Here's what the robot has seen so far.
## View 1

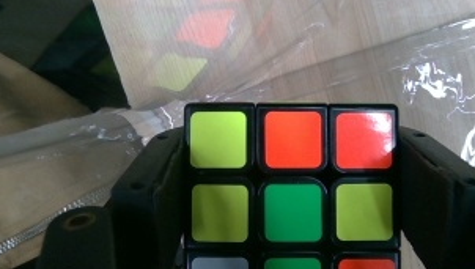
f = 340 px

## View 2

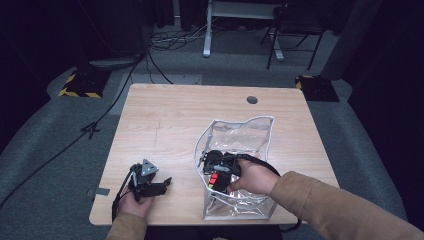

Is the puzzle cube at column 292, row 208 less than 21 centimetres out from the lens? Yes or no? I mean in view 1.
Yes
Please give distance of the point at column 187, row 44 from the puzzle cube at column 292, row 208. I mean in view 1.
It's about 13.5 centimetres.
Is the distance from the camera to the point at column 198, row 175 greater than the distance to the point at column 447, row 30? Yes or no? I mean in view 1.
No
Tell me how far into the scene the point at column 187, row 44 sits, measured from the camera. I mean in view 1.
Approximately 19.5 centimetres.
